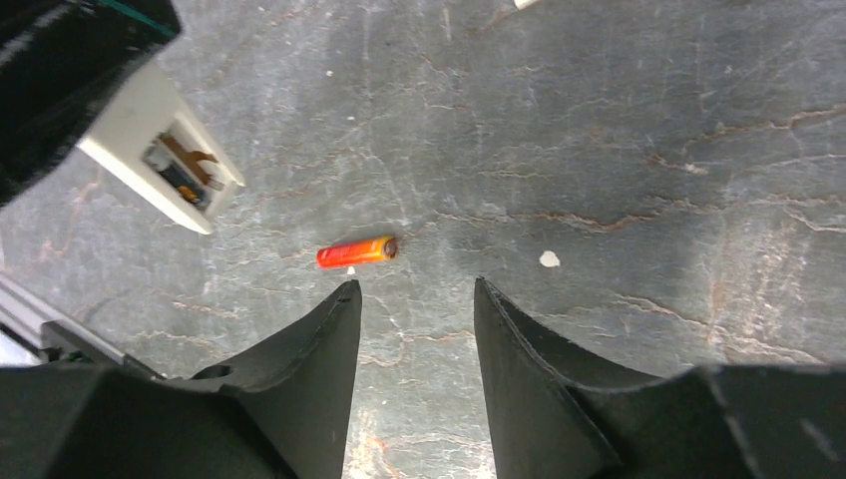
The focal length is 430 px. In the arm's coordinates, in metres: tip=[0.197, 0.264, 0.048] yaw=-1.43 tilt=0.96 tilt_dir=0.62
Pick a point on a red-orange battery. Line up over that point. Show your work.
Red-orange battery: at (374, 249)
Where the gripper would land: (466, 276)
Error right in the image: about -0.044 m
Error up in the image: about 0.009 m
Image right, in the arm's axes = (cos(yaw), sin(yaw)) = (cos(-1.43), sin(-1.43)) = (0.140, -0.990)
Image up, in the arm's axes = (-sin(yaw), cos(yaw)) = (0.990, 0.140)
Move = error right * image right + error up * image up = -0.044 * (0.140, -0.990) + 0.009 * (0.990, 0.140) = (0.003, 0.045) m
New position = tip + move = (0.197, 0.264) + (0.003, 0.045) = (0.200, 0.309) m
Distance to move = sqrt(0.003^2 + 0.045^2) = 0.045 m
Already lined up (within 0.02 m)? 0.045 >= 0.02, so no
